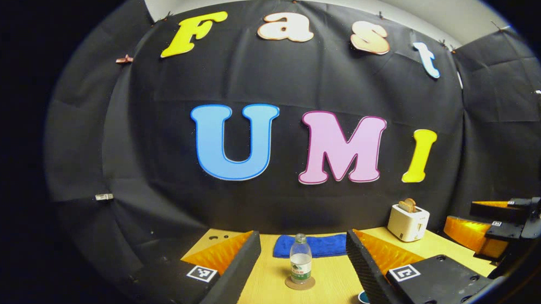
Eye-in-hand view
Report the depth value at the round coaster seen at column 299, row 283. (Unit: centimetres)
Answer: 38 cm
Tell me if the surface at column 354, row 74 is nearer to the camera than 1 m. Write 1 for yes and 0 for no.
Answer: 1
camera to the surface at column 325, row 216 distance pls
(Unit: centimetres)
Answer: 69 cm
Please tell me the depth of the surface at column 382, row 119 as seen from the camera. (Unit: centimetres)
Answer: 60 cm
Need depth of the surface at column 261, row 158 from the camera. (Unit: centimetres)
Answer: 65 cm
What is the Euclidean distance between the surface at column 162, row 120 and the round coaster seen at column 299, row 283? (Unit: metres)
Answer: 0.85 m
